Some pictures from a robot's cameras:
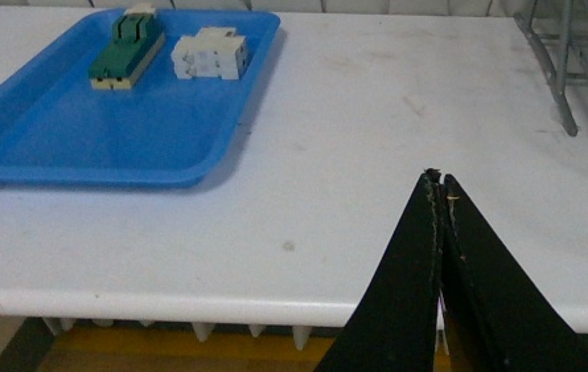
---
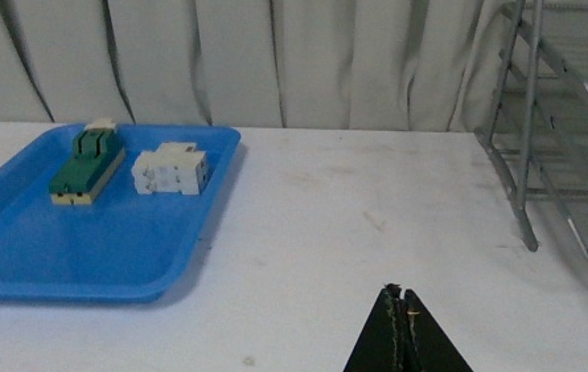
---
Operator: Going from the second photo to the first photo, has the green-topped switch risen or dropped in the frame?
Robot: risen
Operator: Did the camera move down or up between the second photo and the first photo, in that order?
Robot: down
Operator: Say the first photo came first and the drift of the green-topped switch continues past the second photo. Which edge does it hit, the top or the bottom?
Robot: the bottom
